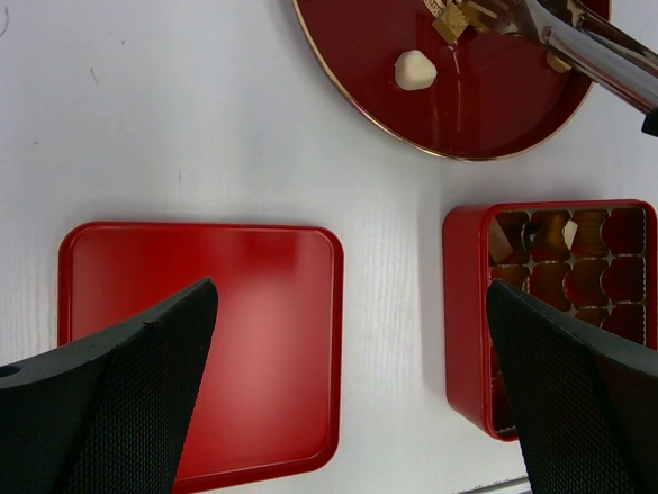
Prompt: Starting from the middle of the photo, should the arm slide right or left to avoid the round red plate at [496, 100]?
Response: left

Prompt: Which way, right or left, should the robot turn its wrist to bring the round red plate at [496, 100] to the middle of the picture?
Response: right

